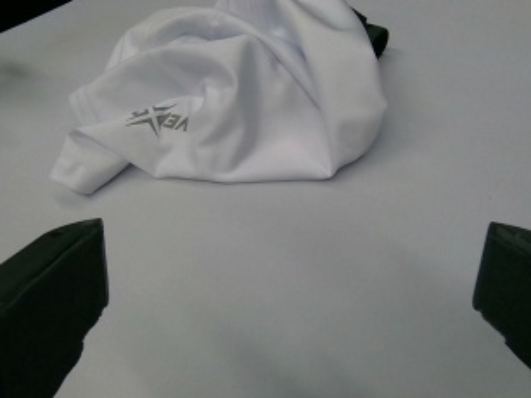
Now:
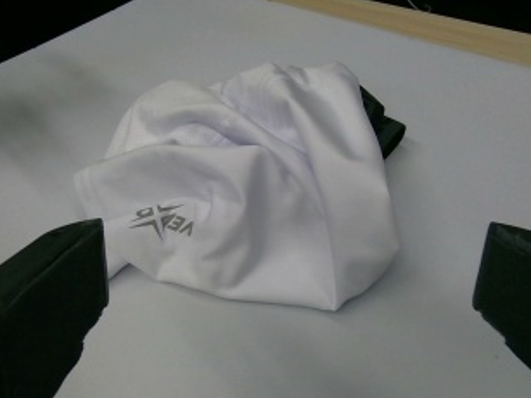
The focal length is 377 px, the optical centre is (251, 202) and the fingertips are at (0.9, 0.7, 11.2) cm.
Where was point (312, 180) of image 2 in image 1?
[301, 64]
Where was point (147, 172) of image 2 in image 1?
[141, 78]
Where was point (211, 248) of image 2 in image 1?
[207, 132]
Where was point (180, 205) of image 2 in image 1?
[175, 104]
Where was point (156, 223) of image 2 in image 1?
[152, 121]
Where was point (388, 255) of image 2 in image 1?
[377, 114]
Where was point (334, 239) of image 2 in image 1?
[325, 108]
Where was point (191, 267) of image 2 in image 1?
[187, 157]
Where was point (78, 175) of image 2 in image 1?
[74, 94]
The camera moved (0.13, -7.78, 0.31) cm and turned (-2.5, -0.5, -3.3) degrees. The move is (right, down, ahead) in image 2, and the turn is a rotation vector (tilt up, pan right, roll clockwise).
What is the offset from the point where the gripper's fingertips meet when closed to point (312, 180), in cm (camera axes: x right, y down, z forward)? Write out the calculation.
Same point in image 1: (301, 64)
Lens distortion: small
With the camera's turn undone = (301, 64) rotated by (2.5, 0.5, 3.3) degrees = (314, 48)
Parallax in y = 48 - 180 = -132 px
Pixels from centre = 48 - 202 = -154 px
Depth = (focal length × move down - pixels from centre × move ahead) / parallax = (377 × (-7.78) - (-154) × 0.31) / (-132) = (-2933.06 - (-47.74)) / (-132) = -2885.32 / (-132) = 21.9 cm
Right of the camera = (x - centre x) × depth / focal length = (312 - 251) × 21.9 / 377 = 3.5 cm
Down from the camera = (y - centre y) × depth / focal length = (180 - 202) × 21.9 / 377 = -1.3 cm
Offset = (right, down, depth) - fingertips = (3.5, -1.3, 21.9) - (0.9, 0.7, 11.2) = (2.6, -2.0, 10.7) cm
Between the fingers? no
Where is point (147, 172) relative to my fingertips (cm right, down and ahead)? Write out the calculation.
Same point in image 1: (141, 78)
Lens distortion: small
With the camera's turn undone = (141, 78) rotated by (2.5, 0.5, 3.3) degrees = (151, 54)
Parallax in y = 54 - 172 = -118 px
Pixels from centre = 54 - 202 = -148 px
Depth = (focal length × move down - pixels from centre × move ahead) / parallax = (377 × (-7.78) - (-148) × 0.31) / (-118) = (-2933.06 - (-45.88)) / (-118) = -2887.18 / (-118) = 24.5 cm
Right of the camera = (x - centre x) × depth / focal length = (147 - 251) × 24.5 / 377 = -6.8 cm
Down from the camera = (y - centre y) × depth / focal length = (172 - 202) × 24.5 / 377 = -1.9 cm
Offset = (right, down, depth) - fingertips = (-6.8, -1.9, 24.5) - (0.9, 0.7, 11.2) = (-7.7, -2.6, 13.3) cm
Between the fingers? no
